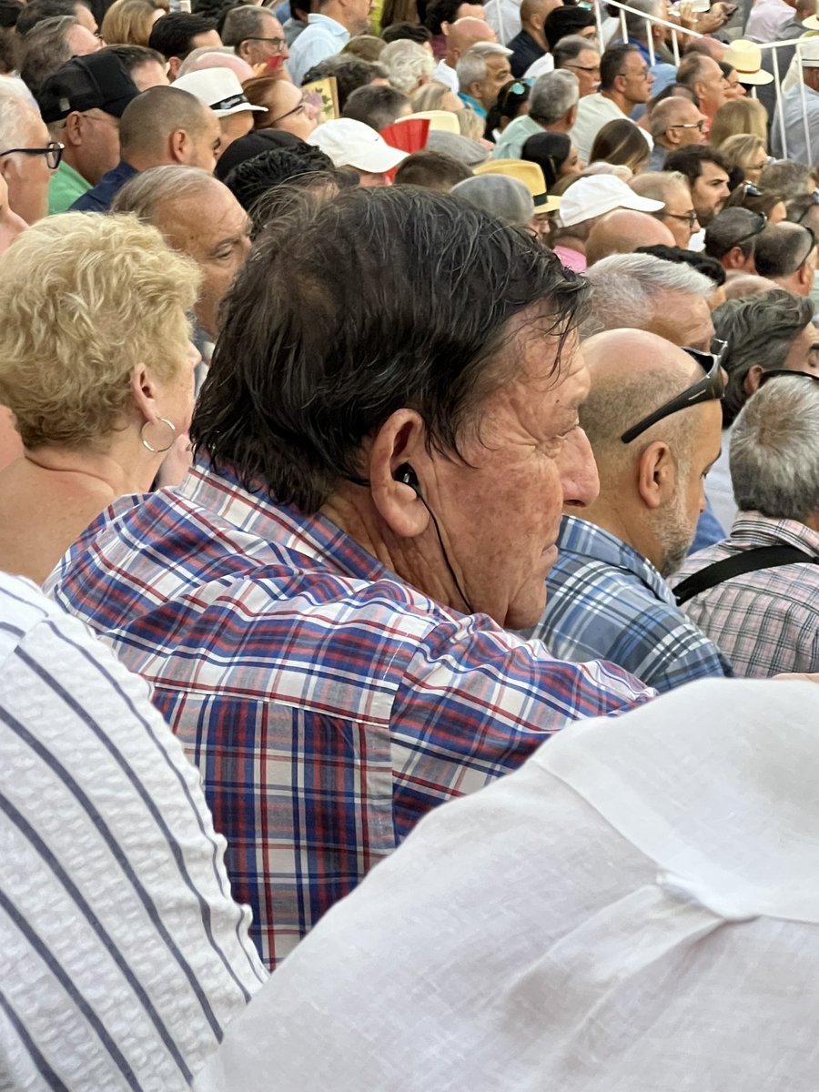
Would you say the spot at (308, 888) or the spot at (677, 398) is farther from the camera?
The spot at (677, 398)
Would you say the black-framed eyeglasses at pixel (692, 392) or the spot at (405, 419) is farther from the camera?
The black-framed eyeglasses at pixel (692, 392)
Would you say the spot at (445, 825) or the person wearing eyeglasses at pixel (637, 510) is farther from the camera?
The person wearing eyeglasses at pixel (637, 510)
how far away is the person wearing eyeglasses at pixel (637, 510) from the black-framed eyeglasses at pixel (692, 392)
Report lengths in m.
Roughly 0.13 m
Please estimate how far the spot at (308, 888) lies from the spot at (677, 398). Report lengths in m.
Roughly 0.83 m
